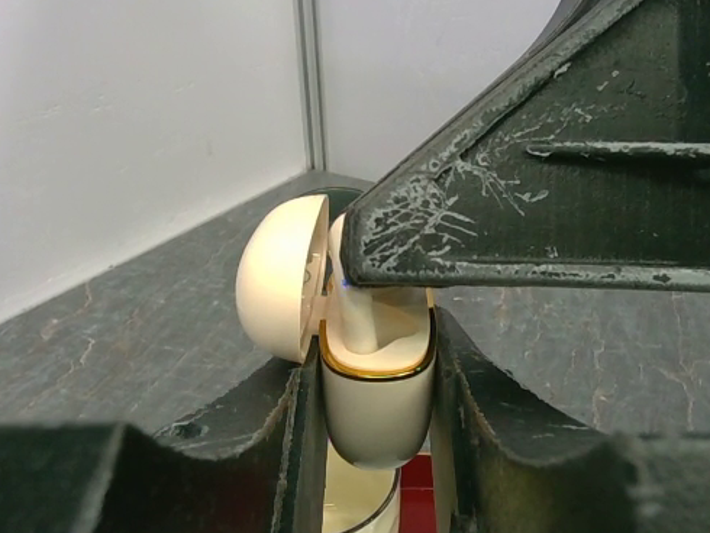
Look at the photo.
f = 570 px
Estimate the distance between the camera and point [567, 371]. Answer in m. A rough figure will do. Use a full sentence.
The camera sees point [567, 371] at a depth of 0.49 m.

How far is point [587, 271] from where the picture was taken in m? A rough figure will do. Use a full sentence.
The camera sees point [587, 271] at a depth of 0.09 m.

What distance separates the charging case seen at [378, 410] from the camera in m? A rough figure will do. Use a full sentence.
Along the camera's viewing axis, the charging case seen at [378, 410] is 0.10 m out.

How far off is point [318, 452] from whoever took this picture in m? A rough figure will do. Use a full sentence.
In this image, the depth of point [318, 452] is roughly 0.11 m.

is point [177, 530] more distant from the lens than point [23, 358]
no

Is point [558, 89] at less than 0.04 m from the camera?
no

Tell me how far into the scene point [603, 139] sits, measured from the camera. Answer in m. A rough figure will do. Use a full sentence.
The camera depth at point [603, 139] is 0.10 m.

